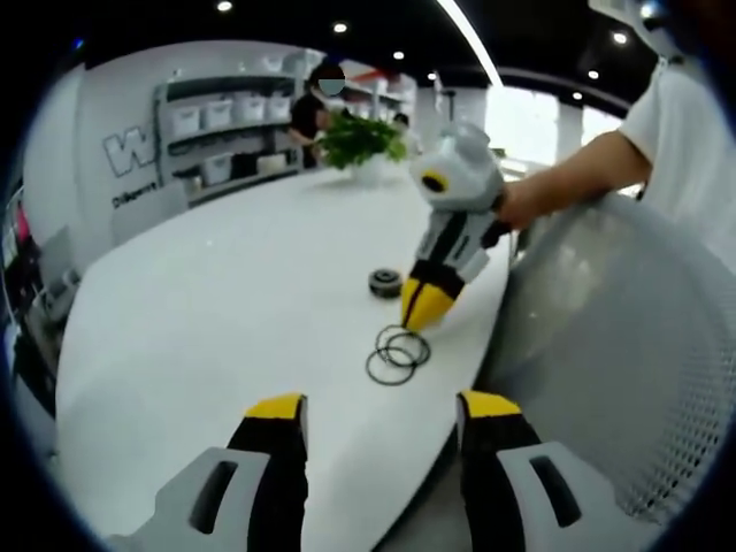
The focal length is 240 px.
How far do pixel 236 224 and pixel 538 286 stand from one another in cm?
68.4

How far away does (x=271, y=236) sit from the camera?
1.582 ft

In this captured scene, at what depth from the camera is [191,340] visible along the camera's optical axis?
0.225m

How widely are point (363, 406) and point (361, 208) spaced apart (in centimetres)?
54.0

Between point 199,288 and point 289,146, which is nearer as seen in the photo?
point 199,288

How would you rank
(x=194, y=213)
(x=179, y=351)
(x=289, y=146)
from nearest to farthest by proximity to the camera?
(x=179, y=351) < (x=194, y=213) < (x=289, y=146)

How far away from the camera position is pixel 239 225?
0.558 meters

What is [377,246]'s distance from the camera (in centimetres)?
42.3

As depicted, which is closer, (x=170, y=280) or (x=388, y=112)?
(x=170, y=280)

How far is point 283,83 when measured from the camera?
1837 mm

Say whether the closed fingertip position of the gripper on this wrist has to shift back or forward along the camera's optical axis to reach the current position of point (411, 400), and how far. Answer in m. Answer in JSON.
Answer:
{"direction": "forward", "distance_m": 0.067}

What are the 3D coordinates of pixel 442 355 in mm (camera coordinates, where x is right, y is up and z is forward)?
(63, -70, 222)

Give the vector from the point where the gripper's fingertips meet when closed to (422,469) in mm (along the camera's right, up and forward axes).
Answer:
(29, -71, 16)

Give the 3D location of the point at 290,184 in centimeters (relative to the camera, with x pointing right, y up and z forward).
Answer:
(-40.3, 46.1, 103.5)

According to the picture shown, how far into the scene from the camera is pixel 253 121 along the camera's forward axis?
1679 millimetres

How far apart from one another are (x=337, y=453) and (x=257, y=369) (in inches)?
4.41

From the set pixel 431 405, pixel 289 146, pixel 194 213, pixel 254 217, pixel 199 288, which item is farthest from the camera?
pixel 289 146

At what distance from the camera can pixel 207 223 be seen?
0.614 metres

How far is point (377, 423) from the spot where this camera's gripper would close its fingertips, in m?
0.070

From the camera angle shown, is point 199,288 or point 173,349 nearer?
point 173,349

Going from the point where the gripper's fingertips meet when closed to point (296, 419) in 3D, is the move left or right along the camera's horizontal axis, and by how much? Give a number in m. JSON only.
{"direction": "left", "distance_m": 0.035}

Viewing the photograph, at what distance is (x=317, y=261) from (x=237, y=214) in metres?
0.481

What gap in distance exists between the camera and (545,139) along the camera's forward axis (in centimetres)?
331.2

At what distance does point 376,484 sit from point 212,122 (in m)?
2.371

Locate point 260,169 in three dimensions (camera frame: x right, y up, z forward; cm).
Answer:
(-119.4, 116.7, 212.9)

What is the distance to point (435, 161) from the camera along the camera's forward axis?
0.183 metres

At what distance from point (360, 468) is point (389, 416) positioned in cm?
4.9
